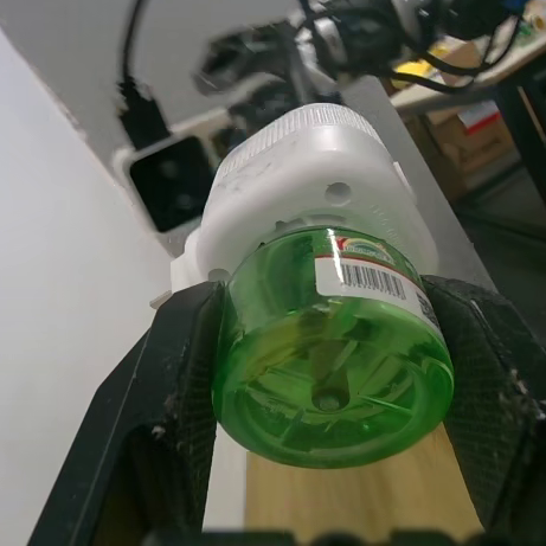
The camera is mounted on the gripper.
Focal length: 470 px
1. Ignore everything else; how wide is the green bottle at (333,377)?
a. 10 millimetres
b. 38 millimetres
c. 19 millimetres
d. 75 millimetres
b. 38 millimetres
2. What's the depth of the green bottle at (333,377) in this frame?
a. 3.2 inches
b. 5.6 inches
a. 3.2 inches
